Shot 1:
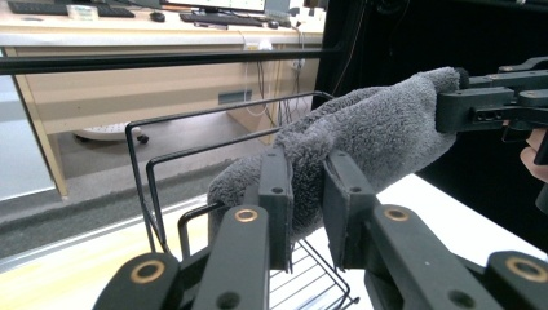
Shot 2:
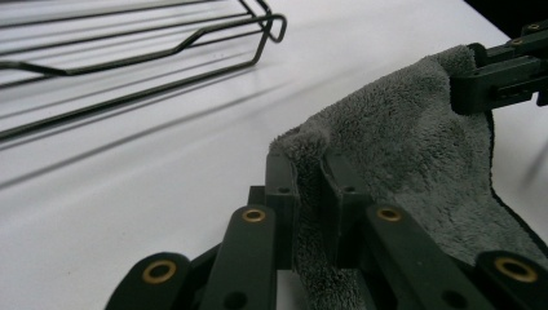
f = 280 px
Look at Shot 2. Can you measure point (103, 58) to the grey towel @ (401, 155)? Around 0.19 m, point to point.
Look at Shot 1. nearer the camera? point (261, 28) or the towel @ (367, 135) The towel @ (367, 135).
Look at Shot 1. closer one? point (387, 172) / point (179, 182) Point (387, 172), I think.
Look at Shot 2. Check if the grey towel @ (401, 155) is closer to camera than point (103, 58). Yes.
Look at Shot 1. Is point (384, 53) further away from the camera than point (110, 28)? Yes.
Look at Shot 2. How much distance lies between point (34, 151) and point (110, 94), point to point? approx 0.05 m
